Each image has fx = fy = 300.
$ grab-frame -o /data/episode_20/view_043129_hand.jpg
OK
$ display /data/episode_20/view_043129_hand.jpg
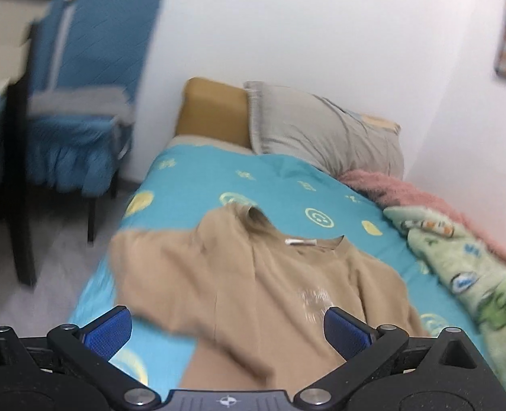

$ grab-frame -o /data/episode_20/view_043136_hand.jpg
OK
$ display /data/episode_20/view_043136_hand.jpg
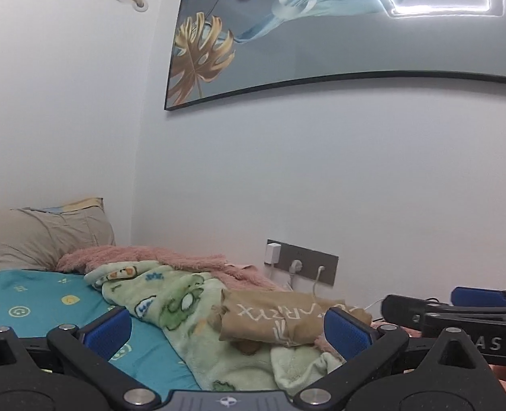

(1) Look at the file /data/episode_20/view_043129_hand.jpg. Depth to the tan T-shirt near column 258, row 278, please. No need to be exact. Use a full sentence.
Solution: Along the camera's viewing axis, the tan T-shirt near column 258, row 278 is 38 cm out.
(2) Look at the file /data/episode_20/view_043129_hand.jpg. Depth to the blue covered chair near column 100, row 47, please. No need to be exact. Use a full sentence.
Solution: The z-distance from the camera to the blue covered chair near column 100, row 47 is 93 cm.
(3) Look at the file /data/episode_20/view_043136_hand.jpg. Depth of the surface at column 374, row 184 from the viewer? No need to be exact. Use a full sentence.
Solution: The camera sees the surface at column 374, row 184 at a depth of 76 cm.
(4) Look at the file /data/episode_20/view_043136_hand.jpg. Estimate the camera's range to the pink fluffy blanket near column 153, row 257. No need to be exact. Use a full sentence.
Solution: The depth of the pink fluffy blanket near column 153, row 257 is 105 cm.
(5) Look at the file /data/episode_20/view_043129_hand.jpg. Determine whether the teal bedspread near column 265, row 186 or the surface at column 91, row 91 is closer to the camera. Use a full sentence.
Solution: Looking at the teal bedspread near column 265, row 186 and the surface at column 91, row 91, what sits nearer the lens is the teal bedspread near column 265, row 186.
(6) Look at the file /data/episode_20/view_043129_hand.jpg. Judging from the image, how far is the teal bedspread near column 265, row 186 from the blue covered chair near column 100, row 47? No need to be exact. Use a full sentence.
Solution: The teal bedspread near column 265, row 186 and the blue covered chair near column 100, row 47 sit about 85 cm from each other.
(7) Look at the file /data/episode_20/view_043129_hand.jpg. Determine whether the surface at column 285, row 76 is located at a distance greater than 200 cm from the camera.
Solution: No
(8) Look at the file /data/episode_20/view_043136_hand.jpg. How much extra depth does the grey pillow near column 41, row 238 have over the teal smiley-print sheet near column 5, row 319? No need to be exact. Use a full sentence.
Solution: The front-to-back separation from the teal smiley-print sheet near column 5, row 319 back to the grey pillow near column 41, row 238 is 44 cm.
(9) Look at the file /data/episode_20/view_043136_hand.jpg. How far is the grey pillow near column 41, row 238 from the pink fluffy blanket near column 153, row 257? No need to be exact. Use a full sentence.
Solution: Measured in 3D, the distance from the grey pillow near column 41, row 238 to the pink fluffy blanket near column 153, row 257 is 52 cm.
